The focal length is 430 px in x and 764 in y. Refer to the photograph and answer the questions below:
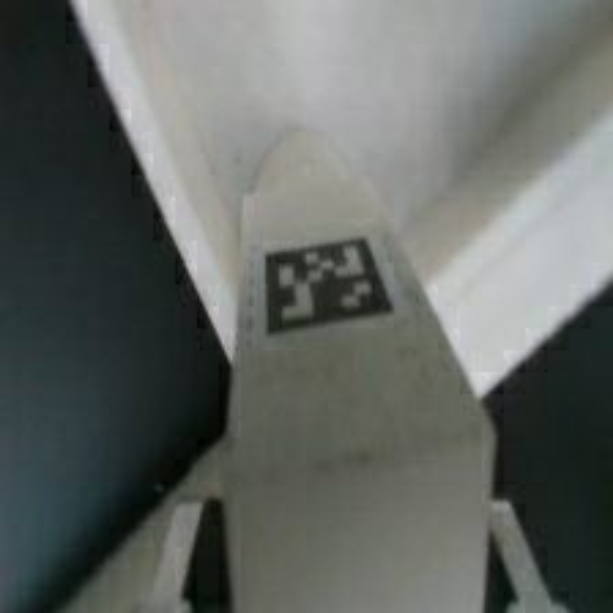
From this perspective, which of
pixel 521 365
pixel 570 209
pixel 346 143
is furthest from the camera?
pixel 521 365

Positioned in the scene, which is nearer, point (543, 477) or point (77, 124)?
point (77, 124)

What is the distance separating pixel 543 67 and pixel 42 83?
147mm

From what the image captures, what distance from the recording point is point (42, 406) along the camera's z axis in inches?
5.75

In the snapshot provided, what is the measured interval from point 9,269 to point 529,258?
6.01 inches

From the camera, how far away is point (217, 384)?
0.149m

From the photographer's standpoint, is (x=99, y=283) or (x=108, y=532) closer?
(x=99, y=283)

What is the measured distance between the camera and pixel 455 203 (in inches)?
4.94

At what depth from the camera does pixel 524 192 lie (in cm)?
11.3

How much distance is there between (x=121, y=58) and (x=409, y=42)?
79 mm

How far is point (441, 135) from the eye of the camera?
0.443 ft

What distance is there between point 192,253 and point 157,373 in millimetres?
48

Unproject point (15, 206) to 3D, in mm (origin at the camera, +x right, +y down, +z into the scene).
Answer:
(-89, -16, 130)

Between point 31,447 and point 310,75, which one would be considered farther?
point 31,447

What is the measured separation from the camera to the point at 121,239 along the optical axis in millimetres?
135

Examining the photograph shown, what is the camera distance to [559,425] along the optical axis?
0.165m

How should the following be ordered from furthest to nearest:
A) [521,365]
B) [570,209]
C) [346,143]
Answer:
[521,365]
[346,143]
[570,209]

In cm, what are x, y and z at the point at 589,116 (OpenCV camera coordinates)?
(7.2, -2.7, 11.2)

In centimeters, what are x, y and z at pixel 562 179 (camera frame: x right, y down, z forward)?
(6.5, -1.8, 11.2)

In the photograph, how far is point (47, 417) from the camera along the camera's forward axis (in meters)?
0.147

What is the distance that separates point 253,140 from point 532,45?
0.281 feet

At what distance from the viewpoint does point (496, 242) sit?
11.4 centimetres

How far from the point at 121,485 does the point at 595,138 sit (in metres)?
0.159
